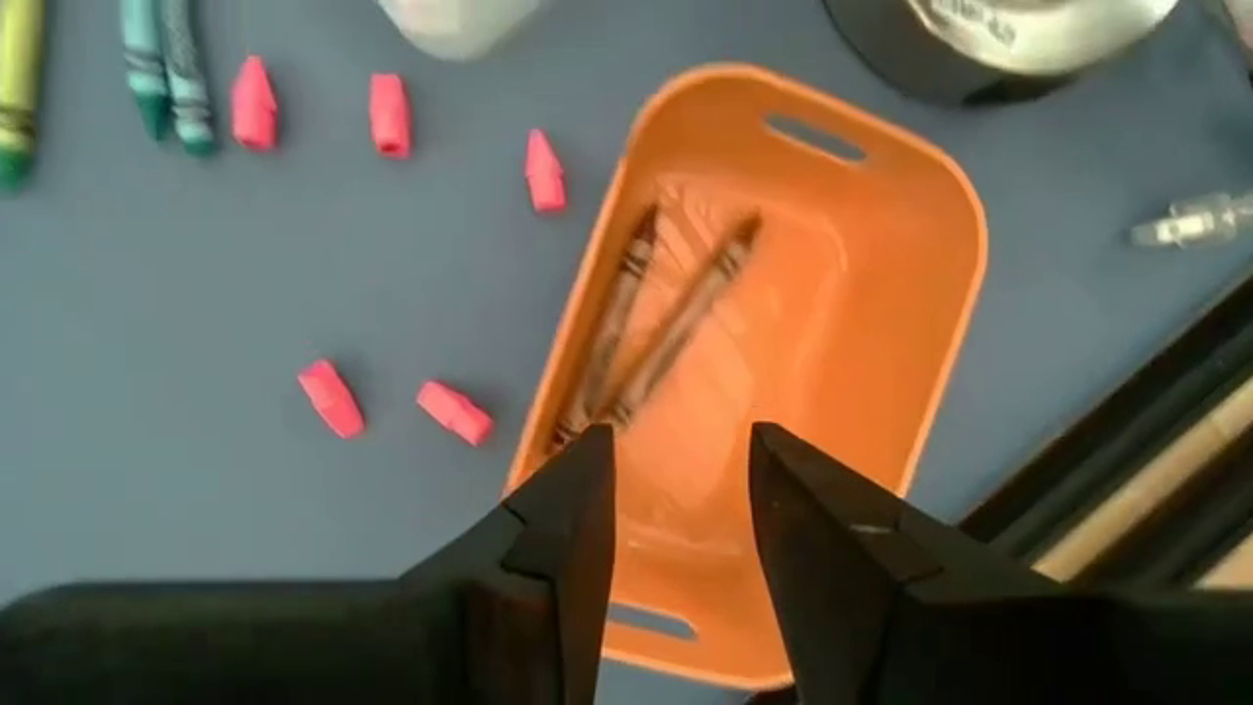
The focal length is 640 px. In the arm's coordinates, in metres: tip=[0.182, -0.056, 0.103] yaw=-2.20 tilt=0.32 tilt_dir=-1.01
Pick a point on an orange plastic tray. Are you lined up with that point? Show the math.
Orange plastic tray: at (891, 294)
Where the gripper would land: (618, 381)
Gap right in the image ≈ 0.085 m
Gap up in the image ≈ 0.030 m
Image right, in the arm's axes = (cos(yaw), sin(yaw)) = (cos(-2.20), sin(-2.20)) = (-0.589, -0.808)
Image up, in the arm's axes = (-sin(yaw), cos(yaw)) = (0.808, -0.589)
Move = gap right * image right + gap up * image up = 0.085 * (-0.589, -0.808) + 0.030 * (0.808, -0.589) = (-0.026, -0.086) m
New position = tip + move = (0.182, -0.056) + (-0.026, -0.086) = (0.156, -0.142) m
Length of the move = sqrt((-0.026)^2 + (-0.086)^2) = 0.090 m
Lined up (within 0.02 m)? 0.090 >= 0.02, so no
